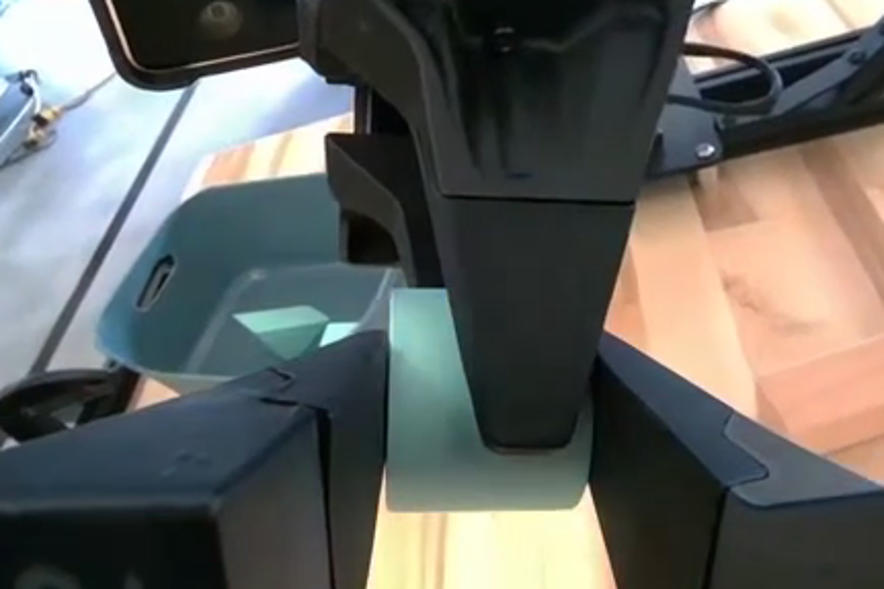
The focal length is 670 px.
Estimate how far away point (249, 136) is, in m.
2.531
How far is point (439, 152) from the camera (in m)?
0.091
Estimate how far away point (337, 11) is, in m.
0.101
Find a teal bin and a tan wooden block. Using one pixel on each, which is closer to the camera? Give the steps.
Teal bin: pixel (236, 294), depth ≈ 50.1 cm
Tan wooden block: pixel (862, 393), depth ≈ 27.4 cm
Compare the depths: 27.4 < 50.1
Closer: tan wooden block
